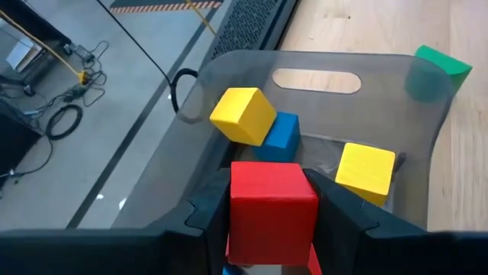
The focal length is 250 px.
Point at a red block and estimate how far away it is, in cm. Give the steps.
Location: (273, 197)
Edge pixels: (230, 212), (316, 215)
Size in the image = sqrt((316 - 230)**2 + (215 - 212)**2) = 86 px
Real size ~ 2.8 cm
Distance from the camera = focal length * real size / size in the image = 250 * 2.8 / 86 = 8.1 cm
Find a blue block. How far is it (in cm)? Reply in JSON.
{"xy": [277, 151], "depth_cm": 18.5}
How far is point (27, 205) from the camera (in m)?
1.456
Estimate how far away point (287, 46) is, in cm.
27.9
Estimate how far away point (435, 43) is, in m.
0.226
